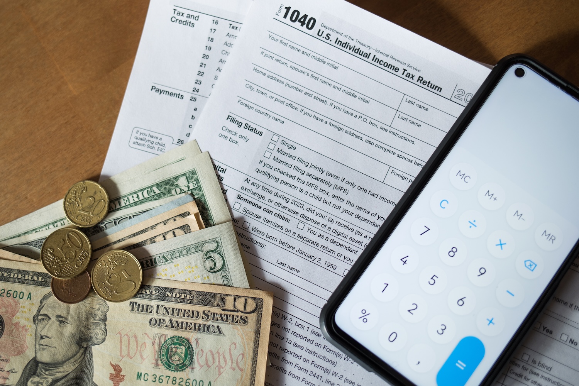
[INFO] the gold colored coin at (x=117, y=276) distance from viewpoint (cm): 19.1
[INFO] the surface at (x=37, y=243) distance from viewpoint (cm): 19.9
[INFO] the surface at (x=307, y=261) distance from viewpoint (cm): 19.3
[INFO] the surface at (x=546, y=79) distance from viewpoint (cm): 17.3
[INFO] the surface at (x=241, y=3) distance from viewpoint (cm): 20.4
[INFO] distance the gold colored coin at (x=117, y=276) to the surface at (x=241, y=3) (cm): 14.4
